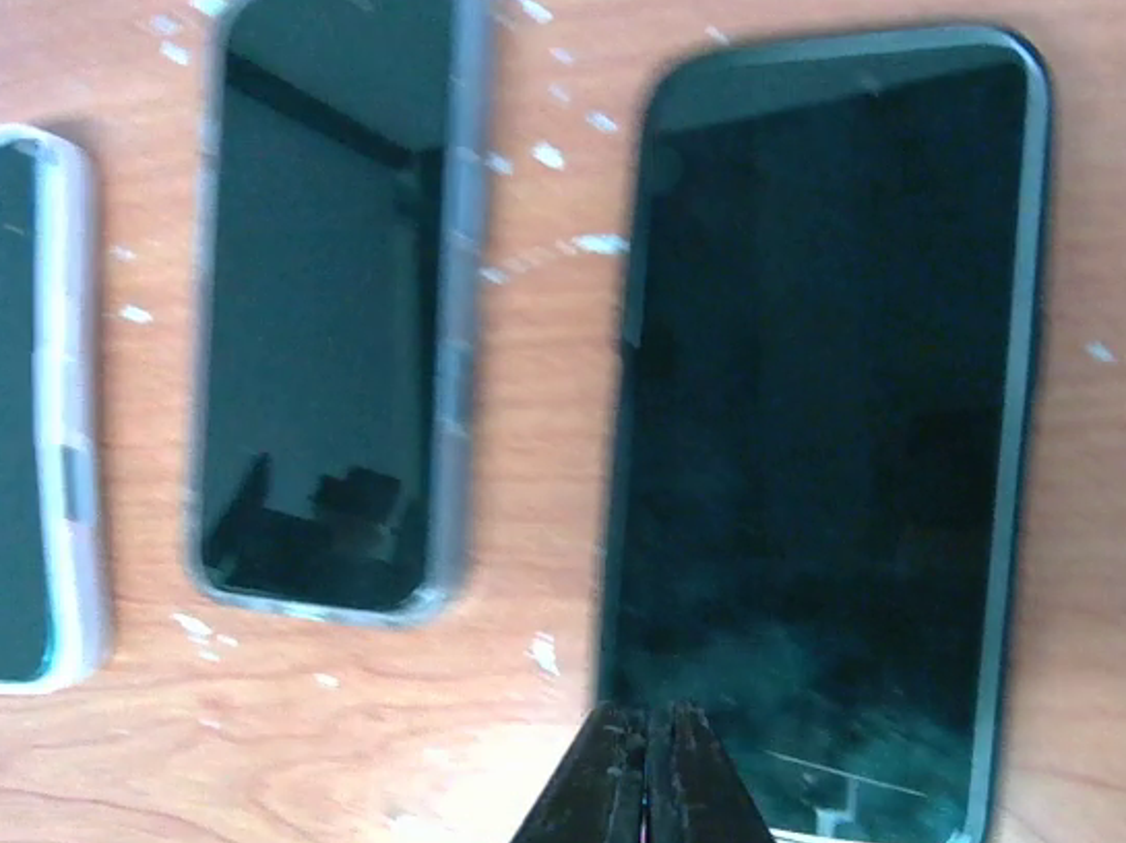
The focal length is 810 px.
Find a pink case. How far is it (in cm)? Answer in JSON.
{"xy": [19, 408], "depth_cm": 21.2}
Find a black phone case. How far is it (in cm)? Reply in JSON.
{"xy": [1025, 379], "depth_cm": 13.6}
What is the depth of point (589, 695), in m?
0.17
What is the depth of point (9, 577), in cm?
21.2
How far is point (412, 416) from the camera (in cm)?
17.7
